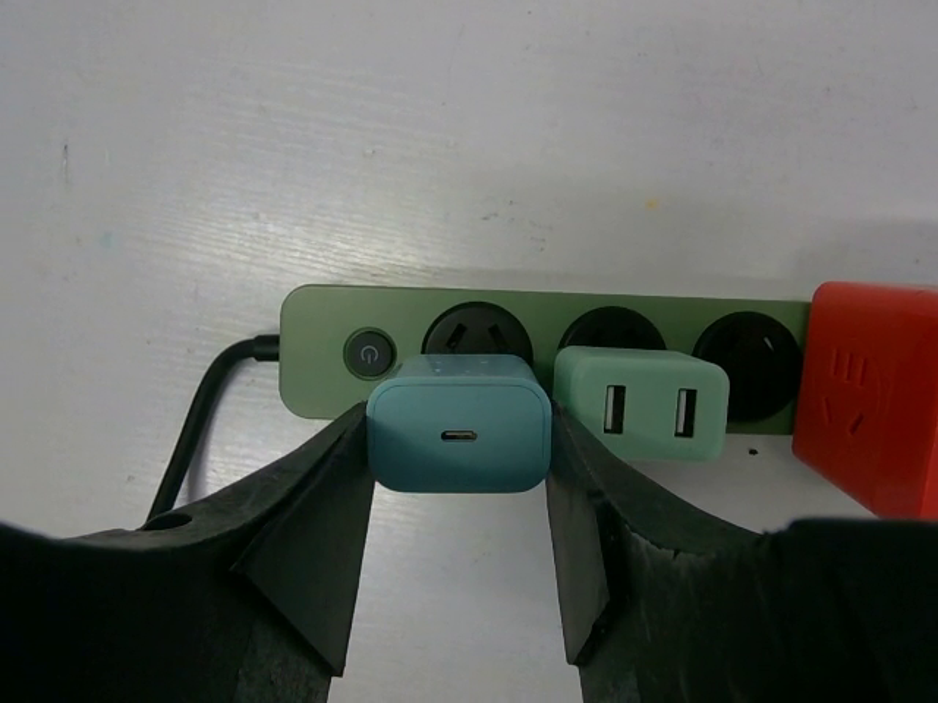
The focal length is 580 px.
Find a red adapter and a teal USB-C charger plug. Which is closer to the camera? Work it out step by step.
Red adapter: pixel (868, 402), depth ≈ 15.5 cm
Teal USB-C charger plug: pixel (460, 421), depth ≈ 13.1 cm
Depths: 13.1 < 15.5
Closer to the camera: teal USB-C charger plug
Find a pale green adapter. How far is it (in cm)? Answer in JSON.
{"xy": [650, 403], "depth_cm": 14.5}
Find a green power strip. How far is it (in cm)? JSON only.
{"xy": [320, 315], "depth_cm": 19.0}
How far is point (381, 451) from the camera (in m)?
0.133
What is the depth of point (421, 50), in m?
0.212
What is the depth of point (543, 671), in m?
0.224
